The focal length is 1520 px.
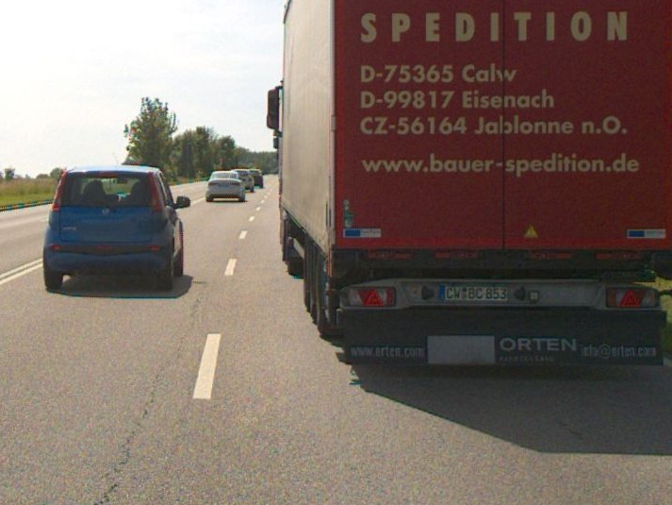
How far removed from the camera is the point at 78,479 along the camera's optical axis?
7.61 metres

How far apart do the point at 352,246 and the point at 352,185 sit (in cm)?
43

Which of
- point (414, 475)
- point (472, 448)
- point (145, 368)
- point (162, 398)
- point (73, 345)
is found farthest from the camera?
point (73, 345)

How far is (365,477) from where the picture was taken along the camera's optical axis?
25.6ft

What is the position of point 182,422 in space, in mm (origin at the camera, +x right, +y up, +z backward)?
(-945, -995, -9414)

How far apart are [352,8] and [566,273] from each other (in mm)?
3040

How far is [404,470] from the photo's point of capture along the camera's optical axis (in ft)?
26.5

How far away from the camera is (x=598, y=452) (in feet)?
28.7

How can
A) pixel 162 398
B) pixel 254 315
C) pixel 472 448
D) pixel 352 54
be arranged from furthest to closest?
1. pixel 254 315
2. pixel 352 54
3. pixel 162 398
4. pixel 472 448

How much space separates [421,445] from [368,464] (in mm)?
699

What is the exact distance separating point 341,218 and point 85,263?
754 centimetres

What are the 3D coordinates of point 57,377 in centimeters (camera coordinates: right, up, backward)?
(-208, -90, -1133)

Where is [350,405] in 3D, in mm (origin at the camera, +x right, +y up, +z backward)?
(83, -973, -10387)

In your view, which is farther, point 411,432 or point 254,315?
point 254,315

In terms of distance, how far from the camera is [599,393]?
10966mm

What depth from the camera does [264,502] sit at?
7.30 metres

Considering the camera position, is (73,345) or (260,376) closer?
(260,376)

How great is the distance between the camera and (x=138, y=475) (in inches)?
305

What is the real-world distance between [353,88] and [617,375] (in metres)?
2.92

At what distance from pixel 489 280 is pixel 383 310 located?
7.72 ft

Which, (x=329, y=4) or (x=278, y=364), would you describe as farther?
(x=278, y=364)

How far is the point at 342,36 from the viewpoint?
10905mm

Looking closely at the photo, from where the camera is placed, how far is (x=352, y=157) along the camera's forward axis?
434 inches
